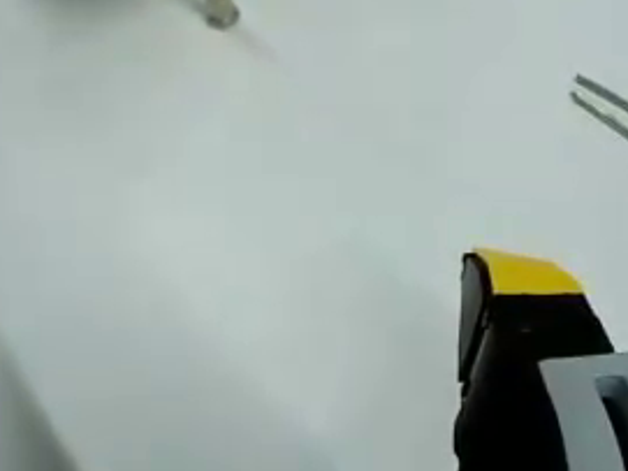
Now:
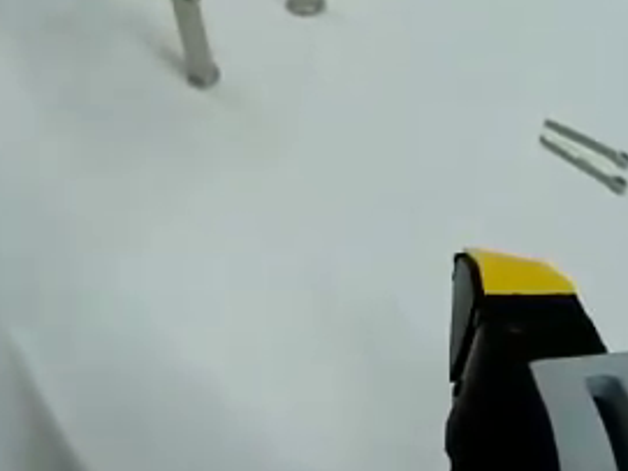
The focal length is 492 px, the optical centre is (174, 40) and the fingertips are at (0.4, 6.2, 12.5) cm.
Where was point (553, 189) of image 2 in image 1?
[581, 149]
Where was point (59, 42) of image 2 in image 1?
out of view
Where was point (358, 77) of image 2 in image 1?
[383, 22]
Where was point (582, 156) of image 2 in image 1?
[613, 115]
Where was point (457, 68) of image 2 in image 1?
[484, 19]
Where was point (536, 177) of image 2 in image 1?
[564, 136]
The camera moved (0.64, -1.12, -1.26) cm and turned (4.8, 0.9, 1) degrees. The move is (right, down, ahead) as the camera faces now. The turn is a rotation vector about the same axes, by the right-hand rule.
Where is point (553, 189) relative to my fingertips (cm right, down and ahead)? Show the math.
In image 1: (581, 149)
Lens distortion: too large to triangulate
Depth by eye ≈ 16.0 cm
Right of the camera ≈ 16.5 cm
Down from the camera ≈ 6.5 cm
Offset = (right, down, depth) − fingertips = (16.5, 6.5, 16.0) − (0.4, 6.2, 12.5) = (16.1, 0.3, 3.5) cm
Between the fingers? no
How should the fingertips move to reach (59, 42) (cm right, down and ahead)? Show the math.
In image 1: out of view, so can't triangulate
Depth by eye ≈ 34.3 cm
Right of the camera ≈ -8.2 cm
Down from the camera ≈ 0.1 cm
Offset = (right, down, depth) − fingertips = (-8.2, 0.1, 34.3) − (0.4, 6.2, 12.5) = (-8.6, -6.1, 21.8) cm
Between the fingers? no
